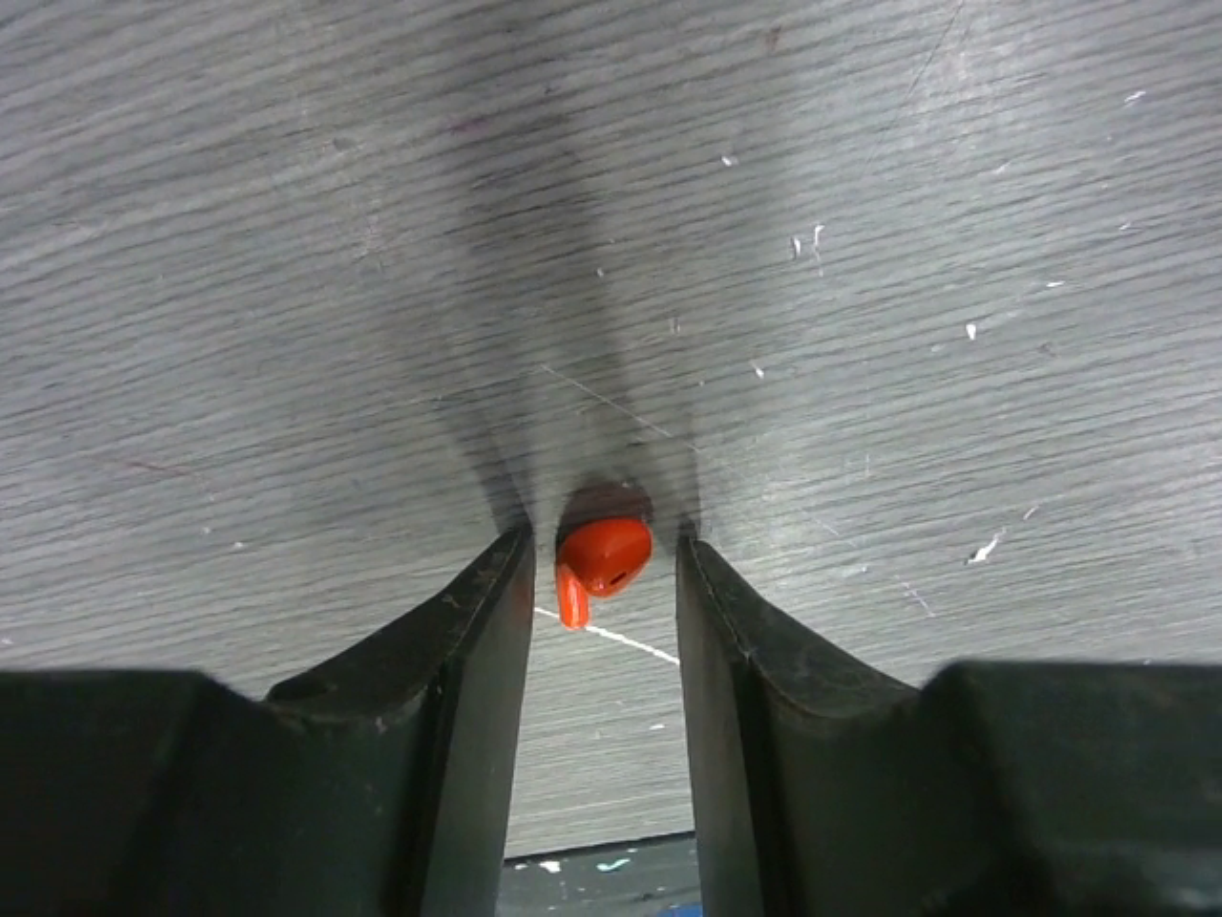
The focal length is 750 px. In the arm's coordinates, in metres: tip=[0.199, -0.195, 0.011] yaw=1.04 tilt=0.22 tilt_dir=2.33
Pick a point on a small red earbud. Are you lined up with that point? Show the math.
Small red earbud: at (608, 554)
Where the gripper would land: (599, 545)
Offset right in the image ≈ 0.001 m
Offset up in the image ≈ 0.004 m
Image right, in the arm's axes = (cos(yaw), sin(yaw)) = (cos(1.04), sin(1.04)) = (0.506, 0.862)
Image up, in the arm's axes = (-sin(yaw), cos(yaw)) = (-0.862, 0.506)
Move = offset right × image right + offset up × image up = 0.001 × (0.506, 0.862) + 0.004 × (-0.862, 0.506) = (-0.003, 0.003) m
Target = tip + move = (0.199, -0.195) + (-0.003, 0.003) = (0.196, -0.192) m
Distance to move = √((-0.003)² + 0.003²) = 0.004 m
Lined up (within 0.02 m)? 0.004 < 0.02, so yes
